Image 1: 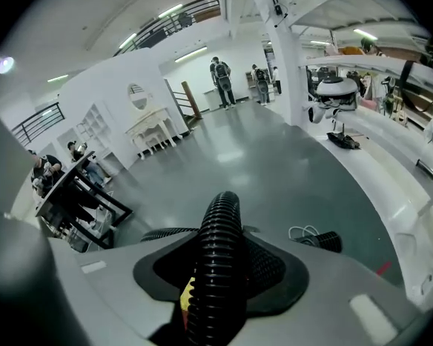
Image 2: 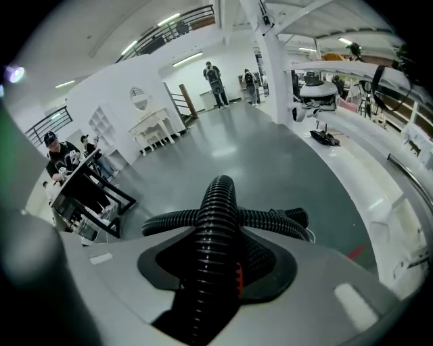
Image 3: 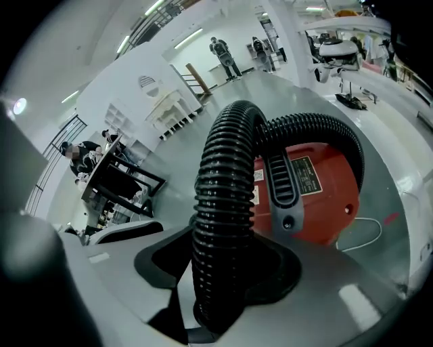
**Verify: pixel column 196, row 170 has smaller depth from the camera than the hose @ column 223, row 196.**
No

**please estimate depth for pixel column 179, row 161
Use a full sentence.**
The z-distance from the camera to pixel column 179, row 161 is 1.4 meters.

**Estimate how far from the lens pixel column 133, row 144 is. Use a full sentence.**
Relative to the camera, pixel column 133, row 144 sits at a depth of 2.5 meters.

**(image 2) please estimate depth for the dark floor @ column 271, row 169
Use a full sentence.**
The range from the camera to the dark floor @ column 271, row 169 is 0.8 meters.

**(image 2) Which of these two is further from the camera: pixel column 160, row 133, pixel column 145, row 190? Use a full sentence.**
Comparing pixel column 160, row 133 with pixel column 145, row 190, the object at greater depth is pixel column 160, row 133.

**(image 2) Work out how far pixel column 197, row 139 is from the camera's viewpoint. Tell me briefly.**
The depth at pixel column 197, row 139 is 1.8 meters.

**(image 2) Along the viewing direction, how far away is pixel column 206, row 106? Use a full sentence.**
The camera is separated from pixel column 206, row 106 by 3.8 meters.

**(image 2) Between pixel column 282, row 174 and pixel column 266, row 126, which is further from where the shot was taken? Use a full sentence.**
Between pixel column 282, row 174 and pixel column 266, row 126, the one that lies farther from the camera is pixel column 266, row 126.

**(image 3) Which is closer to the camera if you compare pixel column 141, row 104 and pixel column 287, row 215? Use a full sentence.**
Between pixel column 287, row 215 and pixel column 141, row 104, the nearer to the camera turns out to be pixel column 287, row 215.

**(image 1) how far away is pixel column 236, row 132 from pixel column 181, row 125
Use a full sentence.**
Between pixel column 181, row 125 and pixel column 236, row 132, the distance is 1.3 meters.

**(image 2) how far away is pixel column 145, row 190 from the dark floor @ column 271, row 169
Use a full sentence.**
From the dark floor @ column 271, row 169 to pixel column 145, row 190 it is 1.5 meters.

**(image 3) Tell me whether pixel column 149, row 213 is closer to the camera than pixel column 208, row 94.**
Yes

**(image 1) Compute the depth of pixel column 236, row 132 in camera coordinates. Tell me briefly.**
Pixel column 236, row 132 is at a depth of 1.6 meters.

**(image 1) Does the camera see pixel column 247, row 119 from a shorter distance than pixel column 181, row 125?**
Yes

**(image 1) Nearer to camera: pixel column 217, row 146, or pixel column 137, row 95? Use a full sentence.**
Of pixel column 137, row 95 and pixel column 217, row 146, the one nearer the lens is pixel column 217, row 146.

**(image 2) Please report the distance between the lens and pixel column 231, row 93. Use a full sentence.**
The camera sees pixel column 231, row 93 at a depth of 3.6 meters.

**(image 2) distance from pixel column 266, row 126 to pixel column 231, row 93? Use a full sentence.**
As the crow flies, pixel column 266, row 126 to pixel column 231, row 93 is 3.7 meters.

